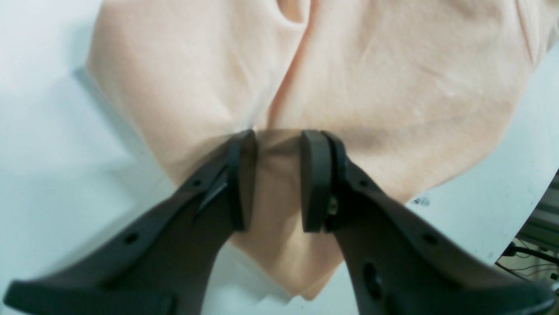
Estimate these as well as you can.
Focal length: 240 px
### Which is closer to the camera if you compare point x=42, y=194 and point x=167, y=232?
point x=167, y=232

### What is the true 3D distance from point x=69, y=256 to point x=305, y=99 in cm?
13.1

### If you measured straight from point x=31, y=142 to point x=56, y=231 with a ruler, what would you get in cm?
3.9

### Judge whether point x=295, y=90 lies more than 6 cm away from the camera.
yes

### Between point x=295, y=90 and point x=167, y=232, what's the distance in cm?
8.3

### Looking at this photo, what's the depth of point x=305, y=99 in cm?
11.6

